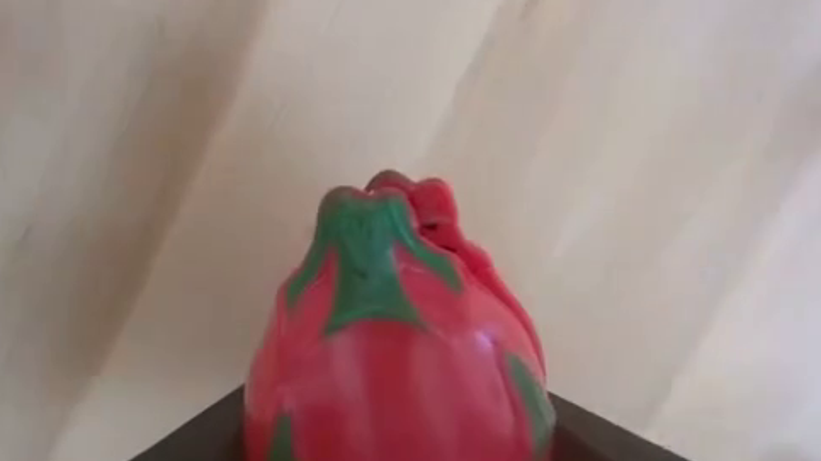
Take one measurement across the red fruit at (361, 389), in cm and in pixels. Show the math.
True size ≈ 4.4 cm
Edge pixels: (247, 389), (543, 389)
Apparent size = 543 − 247 = 296 px
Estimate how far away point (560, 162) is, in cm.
12.3
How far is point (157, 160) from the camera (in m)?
0.108
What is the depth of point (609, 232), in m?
0.130
